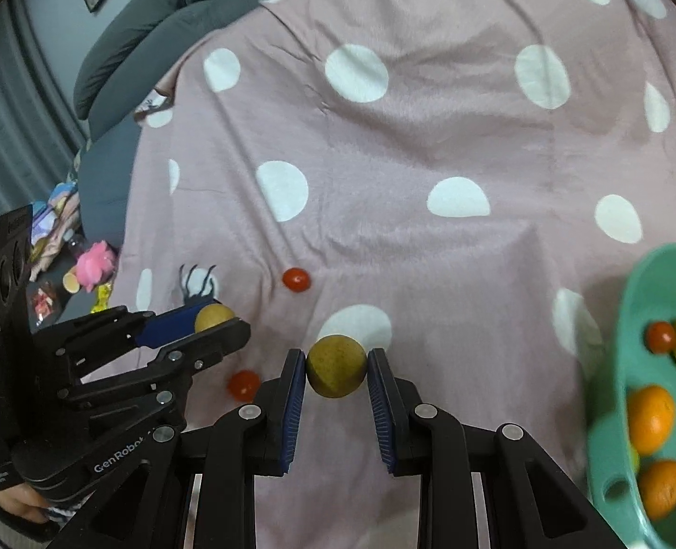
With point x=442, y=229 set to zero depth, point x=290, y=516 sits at -12.2 centimeters.
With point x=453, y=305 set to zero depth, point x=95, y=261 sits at 30.0 centimeters.
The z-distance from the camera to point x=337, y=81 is 26.1 centimeters.
